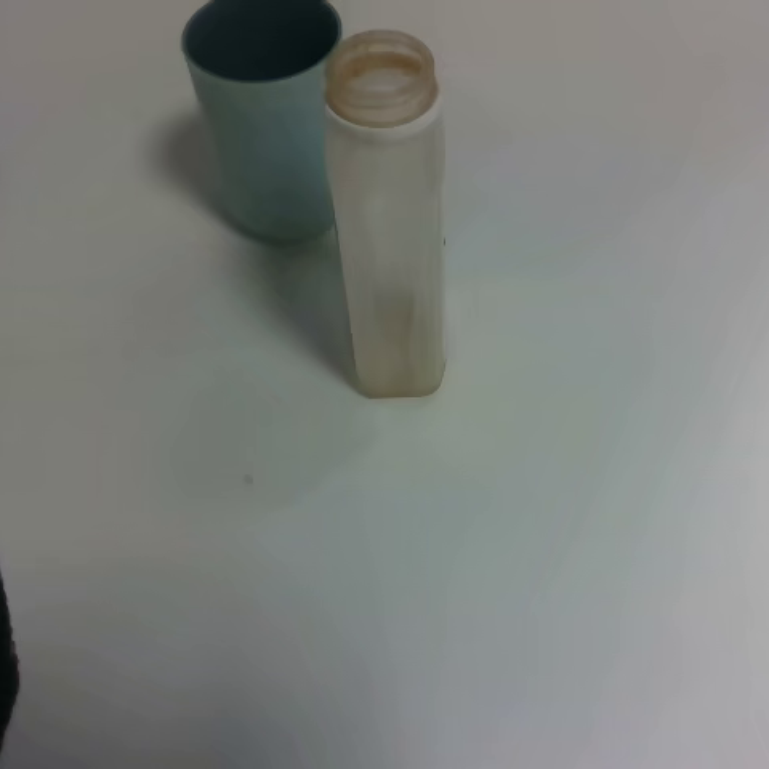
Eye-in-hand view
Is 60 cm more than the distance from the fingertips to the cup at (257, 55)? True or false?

true

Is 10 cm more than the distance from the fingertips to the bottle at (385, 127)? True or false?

false

